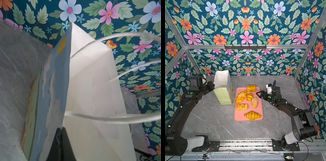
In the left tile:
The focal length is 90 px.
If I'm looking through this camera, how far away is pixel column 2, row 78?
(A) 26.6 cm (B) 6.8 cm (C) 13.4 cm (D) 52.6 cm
A
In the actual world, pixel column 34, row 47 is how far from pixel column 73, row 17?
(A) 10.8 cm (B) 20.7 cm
B
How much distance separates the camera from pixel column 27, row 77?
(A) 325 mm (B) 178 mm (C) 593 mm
A
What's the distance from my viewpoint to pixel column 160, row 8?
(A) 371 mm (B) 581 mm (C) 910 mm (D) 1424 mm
A
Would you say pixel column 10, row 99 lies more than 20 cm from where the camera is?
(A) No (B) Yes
B
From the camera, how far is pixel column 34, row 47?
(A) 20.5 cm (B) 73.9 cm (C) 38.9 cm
C
